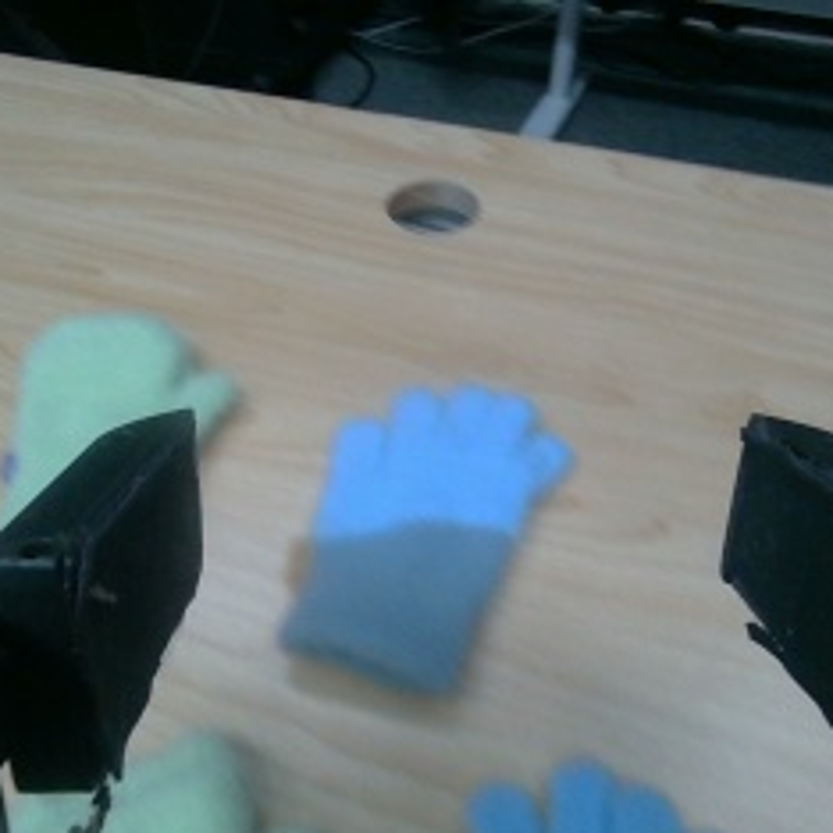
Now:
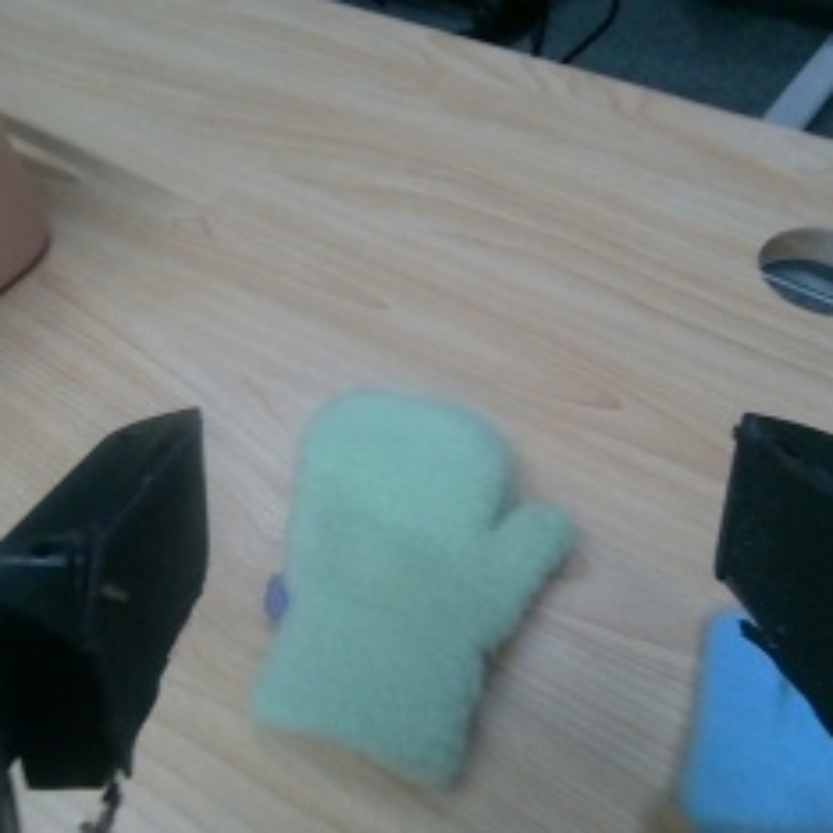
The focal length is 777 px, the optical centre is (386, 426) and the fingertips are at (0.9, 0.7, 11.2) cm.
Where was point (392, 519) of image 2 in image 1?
[93, 395]
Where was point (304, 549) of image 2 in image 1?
[26, 429]
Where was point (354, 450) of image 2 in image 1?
[63, 355]
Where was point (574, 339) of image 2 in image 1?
[248, 273]
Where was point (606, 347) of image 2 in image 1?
[272, 275]
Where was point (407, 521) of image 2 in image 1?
[104, 394]
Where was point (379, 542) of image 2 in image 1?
[83, 413]
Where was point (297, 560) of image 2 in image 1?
[21, 438]
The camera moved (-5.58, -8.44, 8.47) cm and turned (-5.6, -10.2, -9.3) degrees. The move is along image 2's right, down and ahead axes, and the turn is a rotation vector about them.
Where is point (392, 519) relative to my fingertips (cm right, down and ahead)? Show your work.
In image 1: (93, 395)
Lens distortion: small
With the camera's turn undone = (93, 395) rotated by (5.6, 10.2, 9.3) degrees = (254, 287)
Shift in y = 287 - 519 = -232 px
Pixels from centre = 287 - 426 = -139 px
Depth = (focal length × move down - pixels from centre × move ahead) / shift = (777 × (-8.44) - (-139) × 8.47) / (-232) = (-6557.88 - (-1177.33)) / (-232) = -5380.55 / (-232) = 23.2 cm
Right of the camera = (x - centre x) × depth / focal length = (392 - 386) × 23.2 / 777 = 0.2 cm
Down from the camera = (y - centre y) × depth / focal length = (519 - 426) × 23.2 / 777 = 2.8 cm
From the fingertips = (right, down, depth) - fingertips = (0.2, 2.8, 23.2) - (0.9, 0.7, 11.2) = (-0.7, 2.1, 12.0) cm
Between the fingers? no
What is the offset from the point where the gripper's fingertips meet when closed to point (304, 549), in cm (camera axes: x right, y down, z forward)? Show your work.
In image 1: (26, 429)
Lens distortion: small
With the camera's turn undone = (26, 429) rotated by (5.6, 10.2, 9.3) degrees = (190, 311)
Shift in y = 311 - 549 = -238 px
Pixels from centre = 311 - 426 = -115 px
Depth = (focal length × move down - pixels from centre × move ahead) / shift = (777 × (-8.44) - (-115) × 8.47) / (-238) = (-6557.88 - (-974.05)) / (-238) = -5583.83 / (-238) = 23.5 cm
Right of the camera = (x - centre x) × depth / focal length = (304 - 386) × 23.5 / 777 = -2.5 cm
Down from the camera = (y - centre y) × depth / focal length = (549 - 426) × 23.5 / 777 = 3.7 cm
From the fingertips = (right, down, depth) - fingertips = (-2.5, 3.7, 23.5) - (0.9, 0.7, 11.2) = (-3.4, 3.0, 12.3) cm
Between the fingers? no
